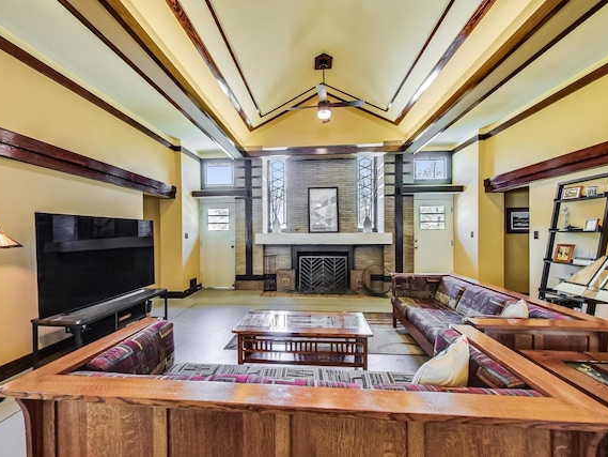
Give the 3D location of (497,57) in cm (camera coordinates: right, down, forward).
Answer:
(190, -169, 291)

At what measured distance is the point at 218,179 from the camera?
6.30 meters

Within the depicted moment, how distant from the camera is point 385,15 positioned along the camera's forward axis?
328 cm

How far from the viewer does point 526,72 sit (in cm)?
336

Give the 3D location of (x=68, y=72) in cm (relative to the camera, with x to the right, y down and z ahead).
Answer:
(-252, -167, 298)

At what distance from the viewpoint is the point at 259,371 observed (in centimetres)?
182

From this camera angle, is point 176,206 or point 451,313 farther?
point 176,206

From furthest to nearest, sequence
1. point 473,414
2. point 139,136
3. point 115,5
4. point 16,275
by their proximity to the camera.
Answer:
point 139,136 → point 16,275 → point 115,5 → point 473,414

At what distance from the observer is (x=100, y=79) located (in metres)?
3.20

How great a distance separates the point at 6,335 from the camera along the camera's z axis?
2433mm

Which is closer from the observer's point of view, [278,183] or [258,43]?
[258,43]

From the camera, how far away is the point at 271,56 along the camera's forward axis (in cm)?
390

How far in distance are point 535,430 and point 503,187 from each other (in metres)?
4.72

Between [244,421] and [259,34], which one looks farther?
[259,34]

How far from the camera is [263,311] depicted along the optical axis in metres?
3.32

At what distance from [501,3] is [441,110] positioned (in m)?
1.46

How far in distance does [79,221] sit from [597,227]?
17.6 ft

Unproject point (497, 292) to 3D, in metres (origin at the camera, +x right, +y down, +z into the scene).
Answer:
(1.93, 0.64, 2.95)

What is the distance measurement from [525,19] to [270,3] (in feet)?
7.81

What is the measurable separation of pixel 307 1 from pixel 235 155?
3.11m

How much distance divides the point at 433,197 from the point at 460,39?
10.8 feet

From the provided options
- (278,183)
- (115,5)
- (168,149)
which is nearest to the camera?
(115,5)

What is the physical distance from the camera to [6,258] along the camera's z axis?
2.42 meters
